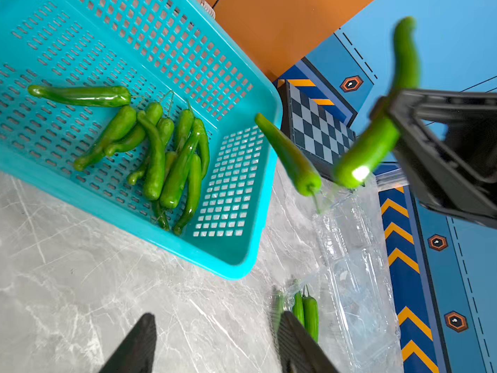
If something struck the curved pepper near (85, 95) on its right as seen in the photo, would the curved pepper near (85, 95) move toward the middle or the edge of the frame?
the edge
Seen from the wrist camera, should the robot steer its gripper left or right to retreat from the curved pepper near (85, 95)?
right
